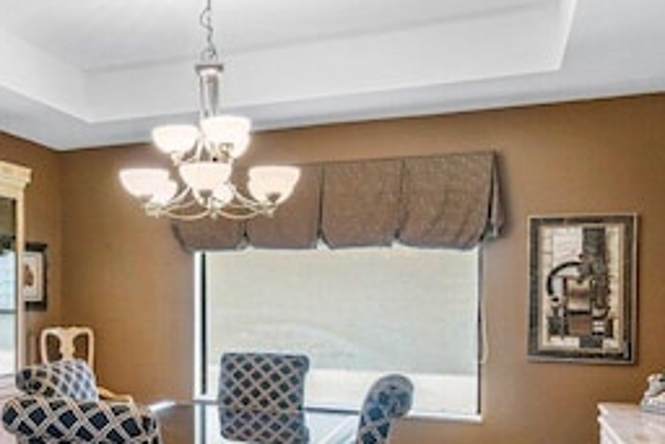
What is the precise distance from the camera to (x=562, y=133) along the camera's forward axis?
4.78 metres

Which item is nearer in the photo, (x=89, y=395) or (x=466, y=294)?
(x=89, y=395)

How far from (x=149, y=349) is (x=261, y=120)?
1781mm

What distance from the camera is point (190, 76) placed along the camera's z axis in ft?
15.2

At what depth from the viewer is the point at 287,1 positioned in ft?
12.7

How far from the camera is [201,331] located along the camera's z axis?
204 inches

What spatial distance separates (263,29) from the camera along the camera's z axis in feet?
14.0

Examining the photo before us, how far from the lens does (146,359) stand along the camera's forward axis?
204 inches

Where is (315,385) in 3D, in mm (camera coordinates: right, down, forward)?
(-133, 1094, 5024)

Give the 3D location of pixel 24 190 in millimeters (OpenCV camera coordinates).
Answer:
(-2090, -226, 4827)

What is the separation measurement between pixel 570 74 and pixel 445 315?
5.07ft

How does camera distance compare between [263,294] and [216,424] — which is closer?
[216,424]

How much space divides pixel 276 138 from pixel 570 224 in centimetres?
182

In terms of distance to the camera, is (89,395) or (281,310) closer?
(89,395)

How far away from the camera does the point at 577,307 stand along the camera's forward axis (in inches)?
183

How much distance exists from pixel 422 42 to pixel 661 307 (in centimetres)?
193

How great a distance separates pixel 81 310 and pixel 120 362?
50cm

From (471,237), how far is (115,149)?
2533 millimetres

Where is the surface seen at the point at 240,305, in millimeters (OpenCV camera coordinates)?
(-656, 581, 5191)

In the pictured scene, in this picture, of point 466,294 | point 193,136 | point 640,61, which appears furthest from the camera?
point 466,294

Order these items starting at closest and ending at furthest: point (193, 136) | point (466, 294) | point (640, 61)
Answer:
point (193, 136), point (640, 61), point (466, 294)

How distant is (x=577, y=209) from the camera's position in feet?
15.5

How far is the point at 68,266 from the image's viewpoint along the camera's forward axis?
17.6 ft
